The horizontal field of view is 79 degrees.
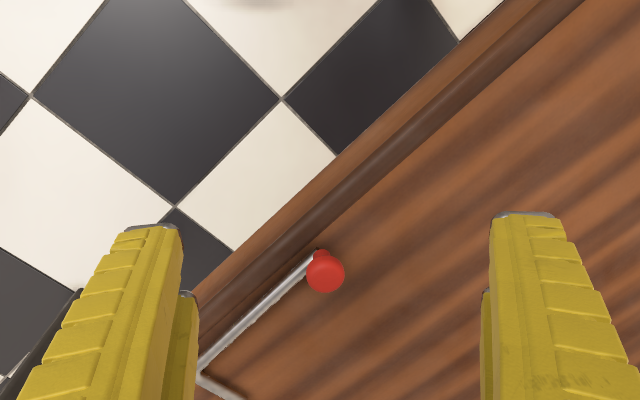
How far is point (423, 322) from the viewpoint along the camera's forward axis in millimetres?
260

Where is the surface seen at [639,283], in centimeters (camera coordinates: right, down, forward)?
(21.9, 5.7, 26.7)

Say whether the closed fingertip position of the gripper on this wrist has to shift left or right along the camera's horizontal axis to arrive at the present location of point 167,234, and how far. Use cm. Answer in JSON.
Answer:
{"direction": "left", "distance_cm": 5.7}

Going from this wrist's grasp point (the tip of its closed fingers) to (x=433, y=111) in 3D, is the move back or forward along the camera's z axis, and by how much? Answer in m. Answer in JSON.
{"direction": "forward", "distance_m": 0.055}

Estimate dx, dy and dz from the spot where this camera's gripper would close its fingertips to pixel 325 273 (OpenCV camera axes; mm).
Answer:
(-2, 11, 54)

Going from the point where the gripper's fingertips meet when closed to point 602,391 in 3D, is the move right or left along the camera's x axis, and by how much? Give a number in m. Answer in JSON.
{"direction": "right", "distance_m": 0.043}

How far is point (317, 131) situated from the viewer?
3.242 ft

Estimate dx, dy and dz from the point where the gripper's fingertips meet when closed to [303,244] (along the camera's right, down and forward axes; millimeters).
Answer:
(-14, -1, 79)

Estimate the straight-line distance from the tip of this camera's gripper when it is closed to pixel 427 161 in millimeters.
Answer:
99

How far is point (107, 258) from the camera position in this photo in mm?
118

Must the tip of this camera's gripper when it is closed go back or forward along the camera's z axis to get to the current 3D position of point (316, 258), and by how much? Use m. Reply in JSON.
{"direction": "forward", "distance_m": 0.058}

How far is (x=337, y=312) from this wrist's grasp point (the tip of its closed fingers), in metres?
0.114

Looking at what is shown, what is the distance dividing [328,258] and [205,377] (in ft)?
0.417

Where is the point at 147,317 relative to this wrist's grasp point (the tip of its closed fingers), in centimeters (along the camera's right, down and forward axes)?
(-4.7, 0.2, -5.0)

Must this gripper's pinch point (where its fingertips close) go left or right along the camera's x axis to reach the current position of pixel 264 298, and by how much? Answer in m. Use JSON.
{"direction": "left", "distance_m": 0.038}

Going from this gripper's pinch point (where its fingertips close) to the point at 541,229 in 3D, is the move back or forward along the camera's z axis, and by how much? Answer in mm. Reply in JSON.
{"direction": "back", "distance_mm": 28}

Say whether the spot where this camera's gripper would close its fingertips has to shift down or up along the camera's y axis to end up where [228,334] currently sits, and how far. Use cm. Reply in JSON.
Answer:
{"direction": "down", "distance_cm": 5.6}

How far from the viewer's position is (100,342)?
8.5 centimetres
